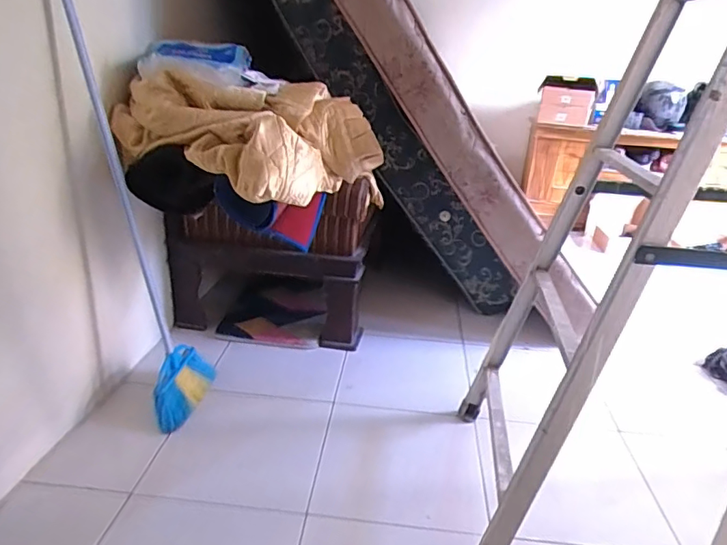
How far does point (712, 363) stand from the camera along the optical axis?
5.636ft

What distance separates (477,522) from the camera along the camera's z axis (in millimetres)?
1134

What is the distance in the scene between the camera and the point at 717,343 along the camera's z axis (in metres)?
1.800

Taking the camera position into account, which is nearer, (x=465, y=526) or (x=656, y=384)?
(x=465, y=526)

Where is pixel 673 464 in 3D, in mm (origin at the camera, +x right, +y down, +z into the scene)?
(761, 472, 1282)

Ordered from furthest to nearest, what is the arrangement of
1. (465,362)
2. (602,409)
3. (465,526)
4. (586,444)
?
1. (465,362)
2. (602,409)
3. (586,444)
4. (465,526)

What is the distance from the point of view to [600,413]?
1505 millimetres

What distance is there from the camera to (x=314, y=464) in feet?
4.152

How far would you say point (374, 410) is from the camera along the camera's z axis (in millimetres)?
1485

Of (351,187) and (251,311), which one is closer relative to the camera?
(351,187)

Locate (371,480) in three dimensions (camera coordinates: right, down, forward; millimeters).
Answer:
(19, 492, 1236)

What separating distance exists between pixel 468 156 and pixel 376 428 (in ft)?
2.710

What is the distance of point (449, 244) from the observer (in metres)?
1.883

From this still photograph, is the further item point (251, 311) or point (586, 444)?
point (251, 311)

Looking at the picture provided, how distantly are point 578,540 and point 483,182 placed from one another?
969 millimetres

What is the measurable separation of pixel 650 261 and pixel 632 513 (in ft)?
2.270

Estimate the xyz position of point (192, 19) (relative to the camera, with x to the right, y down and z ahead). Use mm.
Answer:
(-513, -758, 1564)

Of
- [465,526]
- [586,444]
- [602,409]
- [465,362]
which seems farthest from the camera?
[465,362]

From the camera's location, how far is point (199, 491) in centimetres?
114.4

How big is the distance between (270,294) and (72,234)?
27.31 inches

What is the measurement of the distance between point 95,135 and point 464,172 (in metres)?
0.996

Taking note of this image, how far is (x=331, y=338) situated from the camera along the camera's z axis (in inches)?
68.81

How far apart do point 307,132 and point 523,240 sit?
0.746 metres
